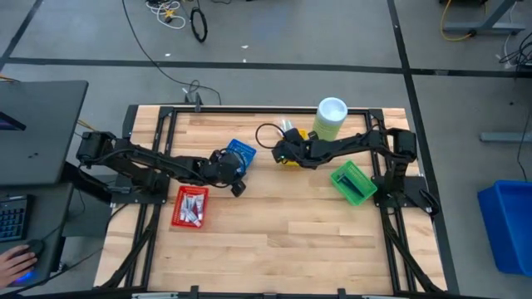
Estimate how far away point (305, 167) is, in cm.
89.1
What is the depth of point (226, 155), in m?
0.874
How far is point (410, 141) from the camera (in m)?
0.690
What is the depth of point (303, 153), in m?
0.856
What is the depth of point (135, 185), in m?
0.895
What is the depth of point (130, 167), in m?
0.827
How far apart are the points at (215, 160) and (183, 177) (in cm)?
18.1
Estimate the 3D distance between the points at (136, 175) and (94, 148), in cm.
19.8
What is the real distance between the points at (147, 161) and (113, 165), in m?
0.131
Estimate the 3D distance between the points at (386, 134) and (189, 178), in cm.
56.8
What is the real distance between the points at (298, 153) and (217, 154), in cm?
28.7
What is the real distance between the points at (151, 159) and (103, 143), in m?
0.131
